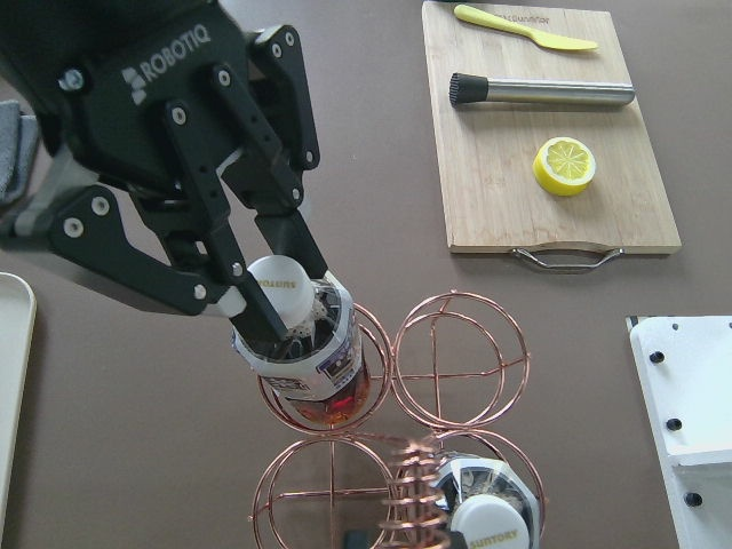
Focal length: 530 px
The distance from the camera to the tea seen at (300, 348) is 260 mm.
Measured from the camera, the spot at (237, 220) is 514 mm away.
The distance of the tea seen at (300, 348) from the spot at (153, 144) is about 141 mm.
The depth of the basket seen at (458, 297) is 505 mm.
In this image, the depth of the spot at (82, 175) is roughly 134 mm.
The picture puts the spot at (197, 168) at a depth of 149 mm.
Relative to the camera, the spot at (153, 144) sits at a depth of 139 mm.
